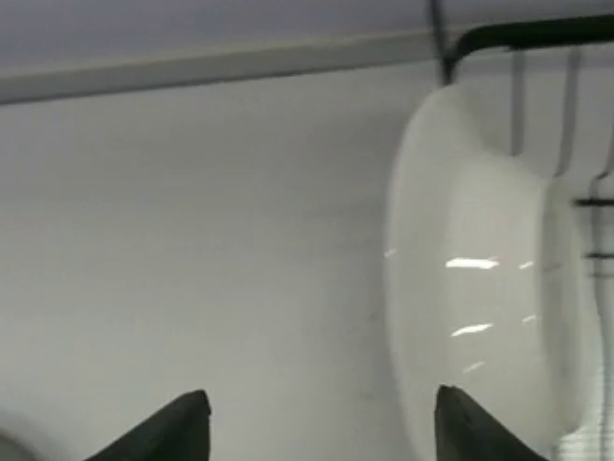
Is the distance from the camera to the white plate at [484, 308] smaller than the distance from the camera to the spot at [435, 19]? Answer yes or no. yes
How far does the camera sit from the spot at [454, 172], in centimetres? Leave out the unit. 28.0
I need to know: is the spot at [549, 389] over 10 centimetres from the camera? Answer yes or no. yes
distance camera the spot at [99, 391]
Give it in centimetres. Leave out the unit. 48.1
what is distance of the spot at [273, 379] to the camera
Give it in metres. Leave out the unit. 0.457
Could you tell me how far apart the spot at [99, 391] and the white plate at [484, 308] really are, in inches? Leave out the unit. 12.1
